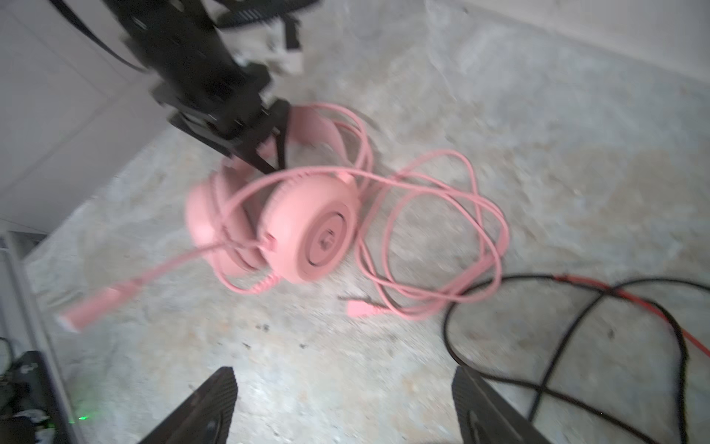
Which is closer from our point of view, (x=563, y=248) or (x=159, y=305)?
(x=563, y=248)

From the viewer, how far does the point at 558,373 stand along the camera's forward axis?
21.2 cm

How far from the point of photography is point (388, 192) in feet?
0.976

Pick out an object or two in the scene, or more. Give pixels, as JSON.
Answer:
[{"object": "pink cable", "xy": [414, 312]}]

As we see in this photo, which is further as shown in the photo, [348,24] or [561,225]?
[348,24]

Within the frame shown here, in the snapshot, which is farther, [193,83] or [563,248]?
[563,248]

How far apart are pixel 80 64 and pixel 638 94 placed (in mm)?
704

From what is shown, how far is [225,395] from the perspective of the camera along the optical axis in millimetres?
85

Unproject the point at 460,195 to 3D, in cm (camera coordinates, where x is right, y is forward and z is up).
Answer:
(13.3, 28.0, 4.5)

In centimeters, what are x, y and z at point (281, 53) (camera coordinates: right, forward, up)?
(-6.0, 24.9, 17.3)

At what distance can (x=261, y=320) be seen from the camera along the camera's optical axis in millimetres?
276

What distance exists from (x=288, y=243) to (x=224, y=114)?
10.7 cm

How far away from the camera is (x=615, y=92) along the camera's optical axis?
11.24 inches

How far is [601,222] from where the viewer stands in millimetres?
244

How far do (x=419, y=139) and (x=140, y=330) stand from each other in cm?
40.4

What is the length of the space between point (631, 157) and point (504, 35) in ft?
0.701

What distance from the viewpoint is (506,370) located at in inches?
8.67

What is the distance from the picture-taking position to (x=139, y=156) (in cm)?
40.1
